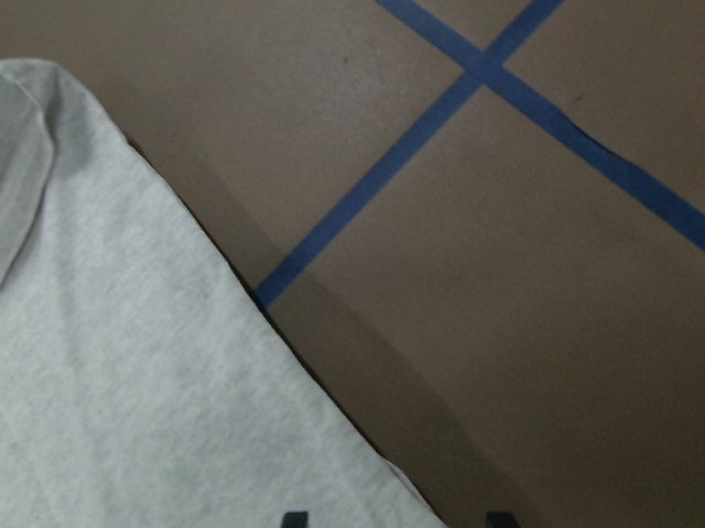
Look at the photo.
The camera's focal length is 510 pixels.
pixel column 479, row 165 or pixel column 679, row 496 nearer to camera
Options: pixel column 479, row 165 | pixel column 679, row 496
pixel column 679, row 496
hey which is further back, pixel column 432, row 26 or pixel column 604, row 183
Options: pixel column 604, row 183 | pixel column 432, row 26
pixel column 432, row 26
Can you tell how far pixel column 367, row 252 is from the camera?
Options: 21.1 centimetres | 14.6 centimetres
21.1 centimetres
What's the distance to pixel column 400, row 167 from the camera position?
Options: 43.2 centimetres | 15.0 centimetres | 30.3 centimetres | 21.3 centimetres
21.3 centimetres
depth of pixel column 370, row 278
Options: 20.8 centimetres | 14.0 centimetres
20.8 centimetres
